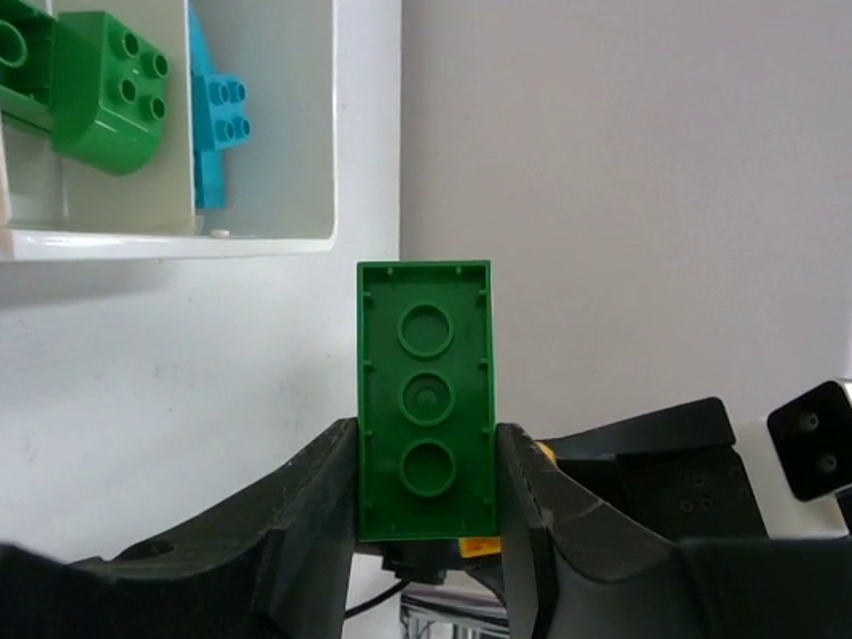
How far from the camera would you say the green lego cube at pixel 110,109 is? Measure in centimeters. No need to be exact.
Measured from the camera, the green lego cube at pixel 110,109 is 21 centimeters away.
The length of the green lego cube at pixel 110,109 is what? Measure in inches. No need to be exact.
The real-world length of the green lego cube at pixel 110,109 comes to approximately 2 inches.
